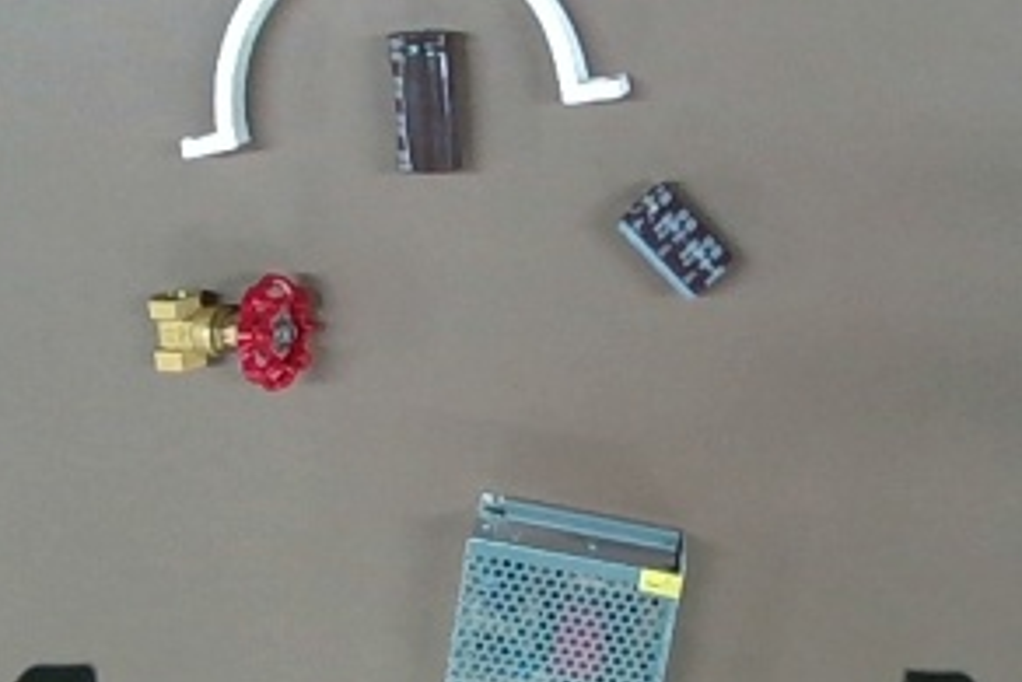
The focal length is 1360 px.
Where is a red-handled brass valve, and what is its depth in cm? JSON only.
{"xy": [267, 327], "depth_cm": 60.1}
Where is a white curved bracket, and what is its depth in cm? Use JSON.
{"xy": [579, 89], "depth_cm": 58.4}
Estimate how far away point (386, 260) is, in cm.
63.1
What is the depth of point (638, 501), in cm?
64.3
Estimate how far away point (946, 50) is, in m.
0.595
